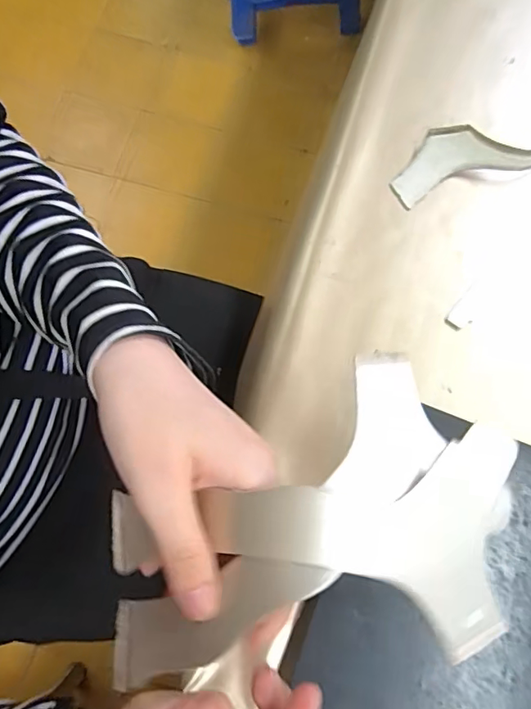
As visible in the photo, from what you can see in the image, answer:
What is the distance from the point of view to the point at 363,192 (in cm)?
40.5

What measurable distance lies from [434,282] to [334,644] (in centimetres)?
25.9

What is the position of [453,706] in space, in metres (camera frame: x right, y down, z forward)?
(0.114, 0.209, 0.296)

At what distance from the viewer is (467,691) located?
0.297 meters

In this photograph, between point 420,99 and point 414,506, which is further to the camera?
point 420,99

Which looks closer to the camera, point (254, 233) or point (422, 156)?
point (422, 156)

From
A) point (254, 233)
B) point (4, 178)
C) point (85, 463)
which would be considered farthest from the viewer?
point (254, 233)

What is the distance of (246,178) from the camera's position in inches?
46.86

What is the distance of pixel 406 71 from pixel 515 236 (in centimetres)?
17.4

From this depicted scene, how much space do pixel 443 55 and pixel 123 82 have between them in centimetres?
110.0

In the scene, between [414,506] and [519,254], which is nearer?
[414,506]

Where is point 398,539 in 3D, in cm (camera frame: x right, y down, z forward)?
(5.7, 7.8, 21.2)

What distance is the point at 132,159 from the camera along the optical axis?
1.247 m

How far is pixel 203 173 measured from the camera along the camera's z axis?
3.960 feet

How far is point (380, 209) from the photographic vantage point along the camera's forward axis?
0.399m

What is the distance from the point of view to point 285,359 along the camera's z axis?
376 millimetres

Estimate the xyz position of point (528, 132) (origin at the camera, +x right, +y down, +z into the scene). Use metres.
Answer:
(0.229, -0.193, 0.412)

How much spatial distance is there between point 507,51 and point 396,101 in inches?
4.23

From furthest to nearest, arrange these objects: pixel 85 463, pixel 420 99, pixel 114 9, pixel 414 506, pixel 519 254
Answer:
pixel 114 9 → pixel 85 463 → pixel 420 99 → pixel 519 254 → pixel 414 506

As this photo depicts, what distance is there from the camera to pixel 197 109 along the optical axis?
4.048 feet

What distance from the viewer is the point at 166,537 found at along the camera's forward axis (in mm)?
209

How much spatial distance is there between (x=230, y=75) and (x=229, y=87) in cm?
3.2

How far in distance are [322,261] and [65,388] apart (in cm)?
22.3
